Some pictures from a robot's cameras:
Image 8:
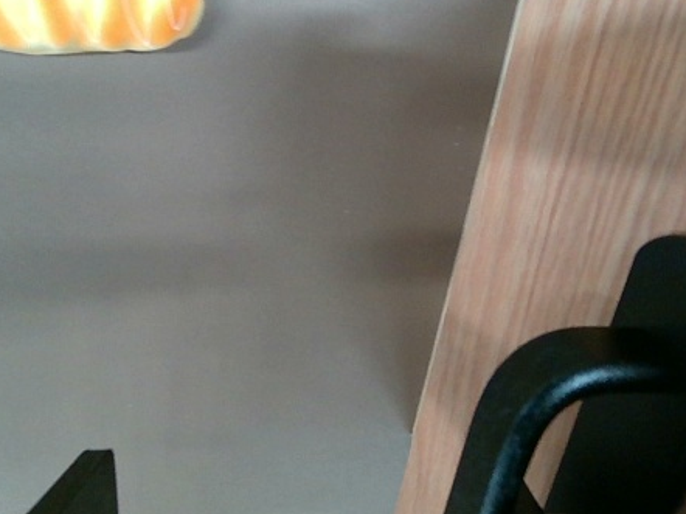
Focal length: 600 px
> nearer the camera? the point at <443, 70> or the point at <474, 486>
the point at <474, 486>
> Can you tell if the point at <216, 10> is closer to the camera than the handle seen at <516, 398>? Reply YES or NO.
NO
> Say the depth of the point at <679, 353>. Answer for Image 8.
about 5.2 inches
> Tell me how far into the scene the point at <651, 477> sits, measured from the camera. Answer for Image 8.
about 5.5 inches
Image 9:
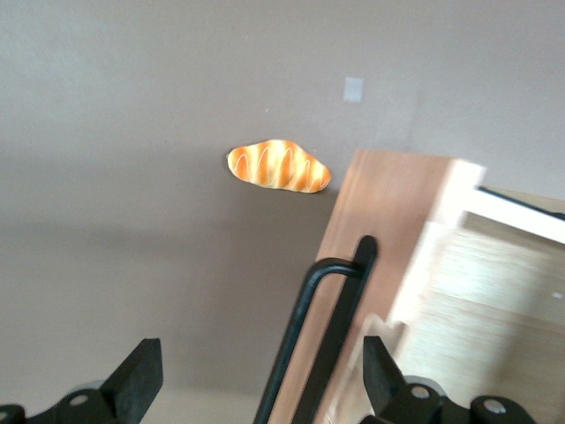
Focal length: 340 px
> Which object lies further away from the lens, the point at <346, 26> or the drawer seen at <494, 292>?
the point at <346, 26>
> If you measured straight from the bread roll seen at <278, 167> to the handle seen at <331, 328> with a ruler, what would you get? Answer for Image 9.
about 9.7 inches
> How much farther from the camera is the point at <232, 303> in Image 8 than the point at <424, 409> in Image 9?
11.3 inches
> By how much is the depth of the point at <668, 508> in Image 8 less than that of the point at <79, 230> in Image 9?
11.9 inches
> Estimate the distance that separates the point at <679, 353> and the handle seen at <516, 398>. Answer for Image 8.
about 1.5 inches
